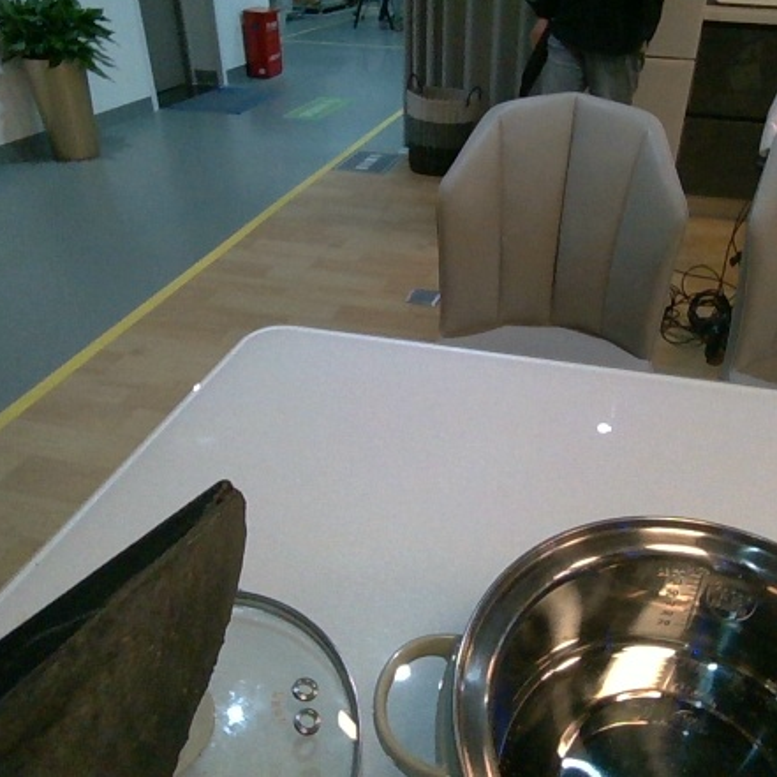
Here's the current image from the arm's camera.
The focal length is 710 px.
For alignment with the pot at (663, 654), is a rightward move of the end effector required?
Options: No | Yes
Yes
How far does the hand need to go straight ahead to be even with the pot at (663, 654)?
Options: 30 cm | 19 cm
19 cm
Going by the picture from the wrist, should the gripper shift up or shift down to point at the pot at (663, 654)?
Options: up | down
down
